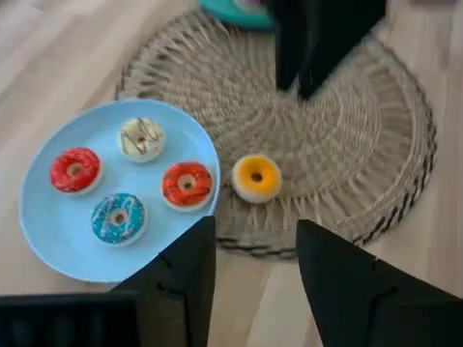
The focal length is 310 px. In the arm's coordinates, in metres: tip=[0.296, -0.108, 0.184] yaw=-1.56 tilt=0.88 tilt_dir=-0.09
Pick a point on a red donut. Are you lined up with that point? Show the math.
Red donut: pixel (75, 168)
Where the gripper would land if it went straight down: (218, 307)
Gap right in the image ≈ -0.146 m
Gap up in the image ≈ 0.124 m
Image right, in the arm's axes = (cos(yaw), sin(yaw)) = (cos(-1.56), sin(-1.56)) = (0.011, -1.000)
Image up, in the arm's axes = (-sin(yaw), cos(yaw)) = (1.000, 0.011)
Move = gap right × image right + gap up × image up = -0.146 × (0.011, -1.000) + 0.124 × (1.000, 0.011) = (0.122, 0.147) m
Target = tip + move = (0.296, -0.108) + (0.122, 0.147) = (0.418, 0.039) m
Distance to move = √(0.122² + 0.147²) = 0.191 m
Lined up (within 0.02 m)? 0.191 ≥ 0.02, so no
